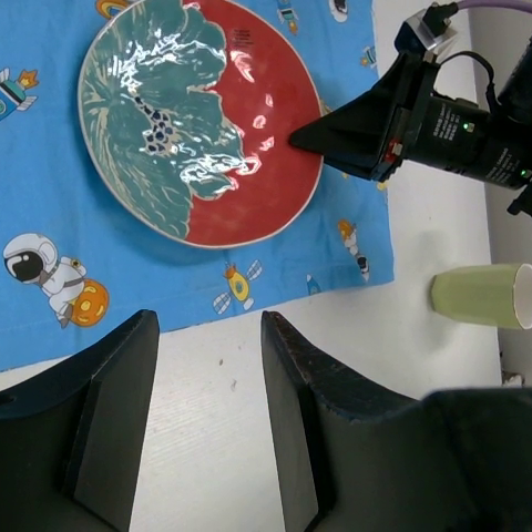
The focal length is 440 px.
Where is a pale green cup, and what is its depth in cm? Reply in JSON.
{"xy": [498, 294], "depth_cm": 52.8}
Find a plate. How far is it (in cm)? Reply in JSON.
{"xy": [194, 91], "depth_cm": 37.6}
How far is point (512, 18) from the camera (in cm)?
69.5
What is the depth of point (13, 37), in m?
0.300
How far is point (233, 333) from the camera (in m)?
0.410
